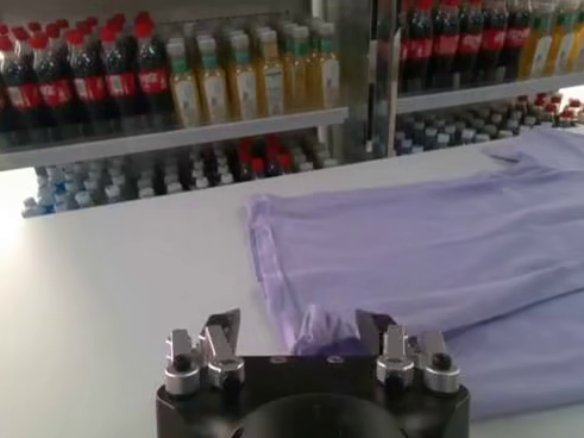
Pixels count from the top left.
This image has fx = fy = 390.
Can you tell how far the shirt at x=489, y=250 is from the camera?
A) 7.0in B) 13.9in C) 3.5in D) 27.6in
B) 13.9in
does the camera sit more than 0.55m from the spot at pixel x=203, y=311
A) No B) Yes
A) No
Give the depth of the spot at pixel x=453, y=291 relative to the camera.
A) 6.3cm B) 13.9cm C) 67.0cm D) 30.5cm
D) 30.5cm
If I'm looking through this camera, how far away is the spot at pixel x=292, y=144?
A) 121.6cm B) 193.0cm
A) 121.6cm
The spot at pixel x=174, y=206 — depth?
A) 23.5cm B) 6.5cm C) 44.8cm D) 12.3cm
C) 44.8cm
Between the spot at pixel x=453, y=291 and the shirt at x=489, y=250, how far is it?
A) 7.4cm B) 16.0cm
A) 7.4cm
